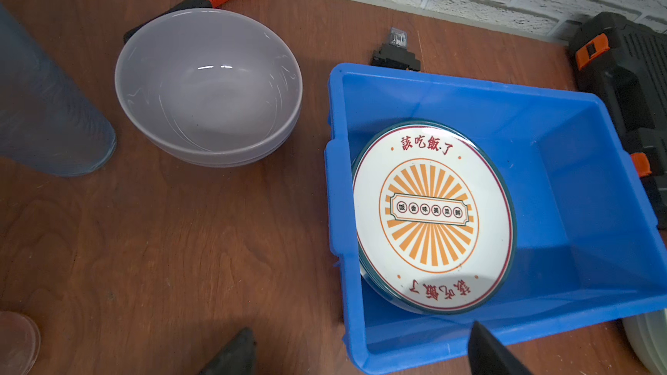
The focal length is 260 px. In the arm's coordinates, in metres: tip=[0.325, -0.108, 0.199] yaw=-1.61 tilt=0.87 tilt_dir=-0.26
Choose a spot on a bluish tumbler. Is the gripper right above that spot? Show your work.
Bluish tumbler: pixel (57, 136)
Where the gripper would land: (314, 315)
Gap right in the picture ≈ -0.213 m
Gap up in the picture ≈ 0.127 m
Picture right, in the arm's axes = (cos(yaw), sin(yaw)) = (cos(-1.61), sin(-1.61)) = (-0.039, -0.999)
Picture up, in the arm's axes = (-sin(yaw), cos(yaw)) = (0.999, -0.039)
Move = gap right × picture right + gap up × picture up = -0.213 × (-0.039, -0.999) + 0.127 × (0.999, -0.039) = (0.135, 0.208) m
Target = tip + move = (0.325, -0.108) + (0.135, 0.208) = (0.460, 0.100) m
Distance to move = √(0.135² + 0.208²) = 0.248 m
Lined up (within 0.02 m)? 0.248 ≥ 0.02, so no
